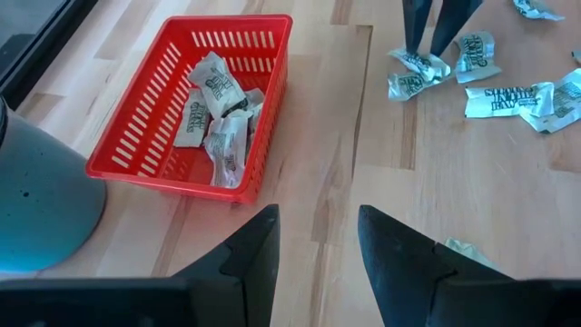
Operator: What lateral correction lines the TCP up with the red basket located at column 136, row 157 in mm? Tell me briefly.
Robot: About 130 millimetres to the left, I think.
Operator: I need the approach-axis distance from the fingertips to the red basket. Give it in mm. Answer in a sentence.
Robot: The red basket is 115 millimetres ahead.
